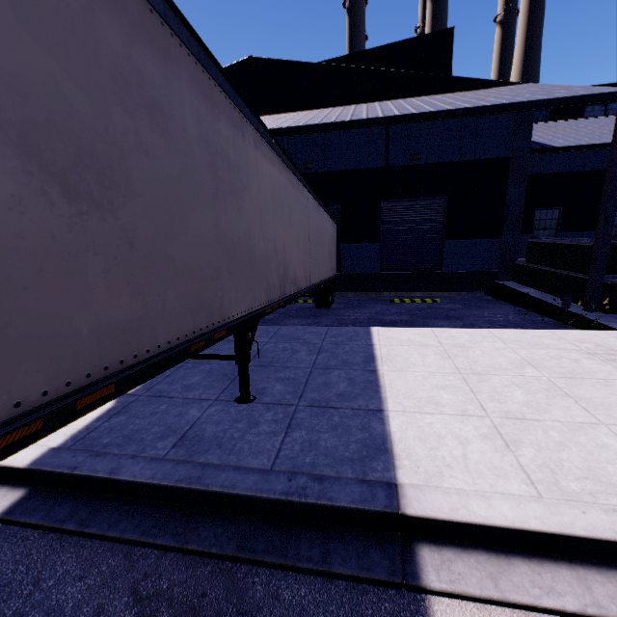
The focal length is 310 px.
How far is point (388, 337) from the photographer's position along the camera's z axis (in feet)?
22.7

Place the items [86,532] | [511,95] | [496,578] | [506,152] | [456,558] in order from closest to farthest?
1. [496,578]
2. [456,558]
3. [86,532]
4. [511,95]
5. [506,152]

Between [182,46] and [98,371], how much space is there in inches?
106

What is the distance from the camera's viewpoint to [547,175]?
60.5 ft

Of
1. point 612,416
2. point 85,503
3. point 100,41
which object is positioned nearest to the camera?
point 100,41

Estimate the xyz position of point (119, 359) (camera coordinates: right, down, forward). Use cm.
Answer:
(-119, 32, 193)

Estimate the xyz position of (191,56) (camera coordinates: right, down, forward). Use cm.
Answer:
(-103, -222, 271)

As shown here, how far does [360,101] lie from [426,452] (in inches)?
605

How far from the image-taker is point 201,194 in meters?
2.88

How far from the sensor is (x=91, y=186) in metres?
1.73

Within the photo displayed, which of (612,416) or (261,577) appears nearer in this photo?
(261,577)

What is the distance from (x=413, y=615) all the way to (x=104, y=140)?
3.70 m

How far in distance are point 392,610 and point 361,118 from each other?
10.4m

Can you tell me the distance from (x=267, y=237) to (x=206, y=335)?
233 centimetres

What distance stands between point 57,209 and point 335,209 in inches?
589

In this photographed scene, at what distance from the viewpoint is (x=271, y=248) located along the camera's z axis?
197 inches

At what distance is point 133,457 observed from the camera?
11.2 ft

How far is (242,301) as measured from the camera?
12.6 ft

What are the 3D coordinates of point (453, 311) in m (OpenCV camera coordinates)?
(5.61, 0.13, 11.92)

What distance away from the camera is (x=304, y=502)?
2777 mm

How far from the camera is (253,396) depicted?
4.64 metres

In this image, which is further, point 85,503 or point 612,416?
point 612,416

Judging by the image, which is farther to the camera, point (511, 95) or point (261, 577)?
point (511, 95)
